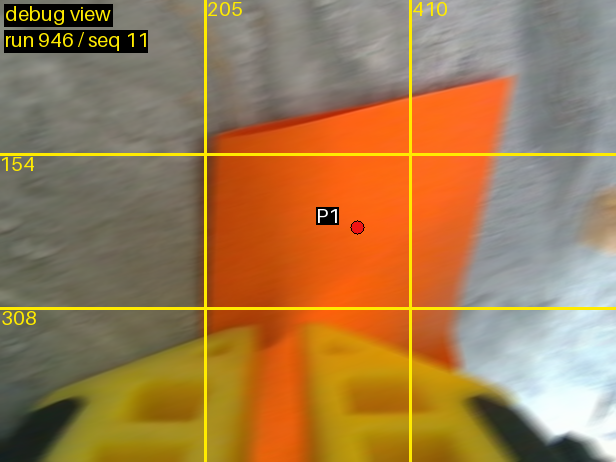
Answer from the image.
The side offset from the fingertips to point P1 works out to 1.8 centimeters to the right.
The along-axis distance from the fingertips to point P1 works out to 1.8 centimeters.
